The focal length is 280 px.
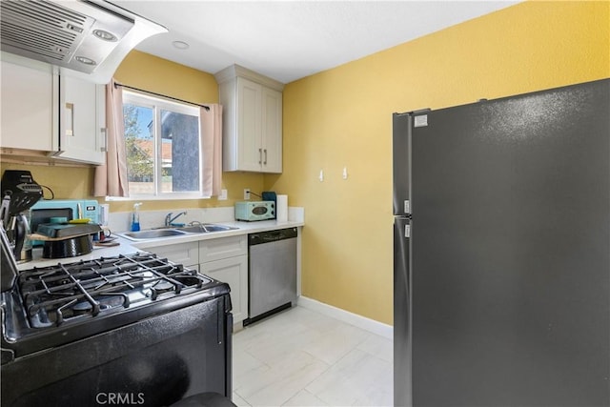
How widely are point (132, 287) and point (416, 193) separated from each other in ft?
3.75

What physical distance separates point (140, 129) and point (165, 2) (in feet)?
3.71

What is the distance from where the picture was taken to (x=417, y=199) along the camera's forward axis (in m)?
1.25

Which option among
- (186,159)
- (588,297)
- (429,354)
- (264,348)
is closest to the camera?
(588,297)

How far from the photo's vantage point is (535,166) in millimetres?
975

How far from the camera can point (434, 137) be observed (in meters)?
1.20

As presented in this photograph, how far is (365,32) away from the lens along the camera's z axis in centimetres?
215

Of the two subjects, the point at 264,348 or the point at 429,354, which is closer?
the point at 429,354

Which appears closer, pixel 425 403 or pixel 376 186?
pixel 425 403

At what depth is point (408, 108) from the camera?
2287 millimetres

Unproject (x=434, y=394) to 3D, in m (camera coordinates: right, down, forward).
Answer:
(0.55, 0.81, 1.21)

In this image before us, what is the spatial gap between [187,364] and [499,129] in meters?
1.33

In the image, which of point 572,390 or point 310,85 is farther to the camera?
point 310,85

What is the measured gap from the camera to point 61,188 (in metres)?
2.04

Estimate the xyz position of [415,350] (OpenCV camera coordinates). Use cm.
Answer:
(49, 65, 127)

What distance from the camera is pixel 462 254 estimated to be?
1.13 m

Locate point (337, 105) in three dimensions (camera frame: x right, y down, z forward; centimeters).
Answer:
(32, -94, 273)

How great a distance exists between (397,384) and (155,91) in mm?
2831

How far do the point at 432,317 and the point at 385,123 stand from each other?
1.68 metres

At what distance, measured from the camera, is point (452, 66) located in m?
2.08

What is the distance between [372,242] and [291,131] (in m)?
1.50

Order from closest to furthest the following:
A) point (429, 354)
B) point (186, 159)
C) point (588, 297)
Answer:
point (588, 297), point (429, 354), point (186, 159)

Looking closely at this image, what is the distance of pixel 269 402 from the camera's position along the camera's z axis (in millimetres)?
1656
